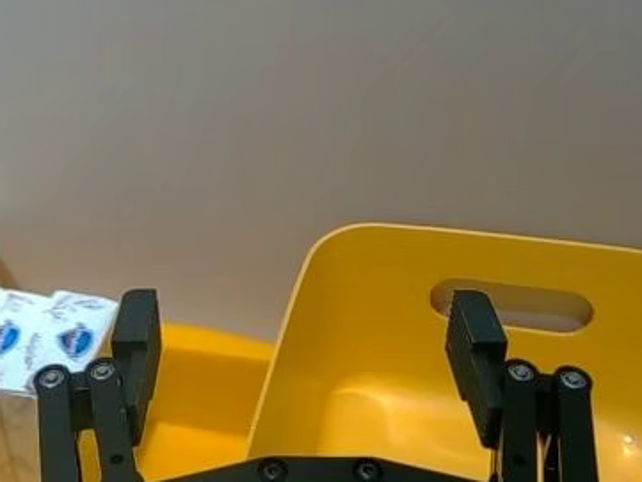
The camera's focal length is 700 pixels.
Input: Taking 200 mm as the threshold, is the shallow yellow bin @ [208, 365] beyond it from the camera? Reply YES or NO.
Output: YES.
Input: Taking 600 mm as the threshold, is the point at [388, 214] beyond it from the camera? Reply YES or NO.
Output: NO.
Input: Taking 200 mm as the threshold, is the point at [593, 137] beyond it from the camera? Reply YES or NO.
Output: YES.
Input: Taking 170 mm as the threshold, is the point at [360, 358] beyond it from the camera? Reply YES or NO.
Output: YES.
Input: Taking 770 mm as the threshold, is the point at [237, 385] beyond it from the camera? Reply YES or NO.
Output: NO.
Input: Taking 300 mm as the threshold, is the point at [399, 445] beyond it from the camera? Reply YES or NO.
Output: YES.
